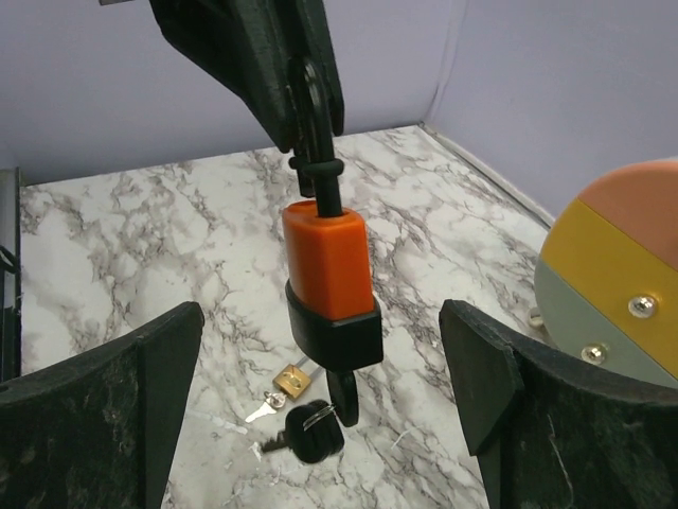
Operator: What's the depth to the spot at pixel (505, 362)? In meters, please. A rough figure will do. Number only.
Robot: 0.09
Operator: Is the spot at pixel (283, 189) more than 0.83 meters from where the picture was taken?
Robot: nope
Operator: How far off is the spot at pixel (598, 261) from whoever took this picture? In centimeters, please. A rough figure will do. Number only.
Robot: 40
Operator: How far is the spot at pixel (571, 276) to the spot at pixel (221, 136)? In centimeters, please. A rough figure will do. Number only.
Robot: 58
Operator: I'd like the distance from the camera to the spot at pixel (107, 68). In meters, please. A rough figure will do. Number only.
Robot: 0.58
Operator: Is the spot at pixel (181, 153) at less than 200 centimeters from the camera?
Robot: yep
